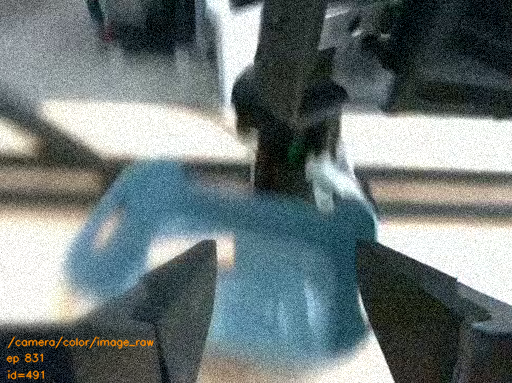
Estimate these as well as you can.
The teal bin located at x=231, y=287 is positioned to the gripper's left.
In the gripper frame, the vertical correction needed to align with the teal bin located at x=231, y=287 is 12.1 centimetres down.
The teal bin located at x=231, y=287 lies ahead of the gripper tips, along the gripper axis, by 14.7 centimetres.
